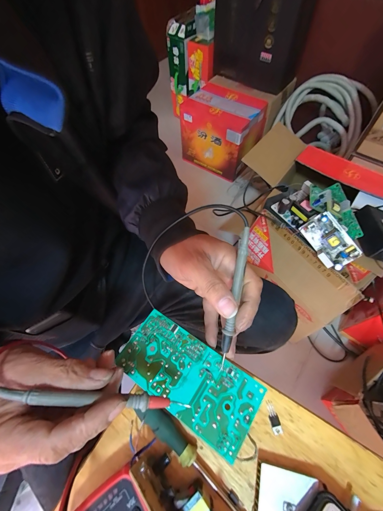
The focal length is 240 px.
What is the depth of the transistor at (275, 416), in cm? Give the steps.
Edge pixels: (268, 401), (279, 435)
True size ≈ 3.9 cm
Size in pixels = √((279 - 268)² + (435 - 401)²) = 36 px
Depth = focal length × true size / size in pixels = 240 × 3.9 / 36 = 26.0 cm
